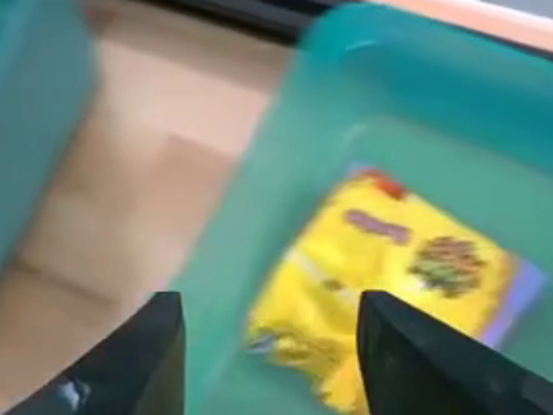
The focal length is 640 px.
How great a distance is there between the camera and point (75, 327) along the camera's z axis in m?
0.258

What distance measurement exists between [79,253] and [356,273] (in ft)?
0.393

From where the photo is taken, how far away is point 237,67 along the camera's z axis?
0.902ft

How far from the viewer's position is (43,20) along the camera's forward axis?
215 millimetres

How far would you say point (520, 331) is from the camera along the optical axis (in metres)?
0.225

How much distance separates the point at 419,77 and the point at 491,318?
0.275ft

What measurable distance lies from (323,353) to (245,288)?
0.044 metres

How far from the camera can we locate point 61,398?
0.214 feet

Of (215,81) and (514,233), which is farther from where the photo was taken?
(215,81)

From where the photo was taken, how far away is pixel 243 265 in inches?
9.88

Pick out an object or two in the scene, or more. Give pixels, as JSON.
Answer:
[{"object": "yellow candy packet", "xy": [391, 288]}]

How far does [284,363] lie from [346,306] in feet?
0.102

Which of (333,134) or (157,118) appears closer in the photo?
(333,134)

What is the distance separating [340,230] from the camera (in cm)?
22.9

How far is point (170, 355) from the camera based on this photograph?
0.081 metres

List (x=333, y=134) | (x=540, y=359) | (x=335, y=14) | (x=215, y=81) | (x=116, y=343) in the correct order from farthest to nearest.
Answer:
(x=215, y=81), (x=333, y=134), (x=540, y=359), (x=335, y=14), (x=116, y=343)

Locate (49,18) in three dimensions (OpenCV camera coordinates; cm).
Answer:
(-8.0, -6.7, 21.9)

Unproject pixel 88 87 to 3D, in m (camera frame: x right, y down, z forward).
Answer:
(-0.082, -0.052, 0.271)
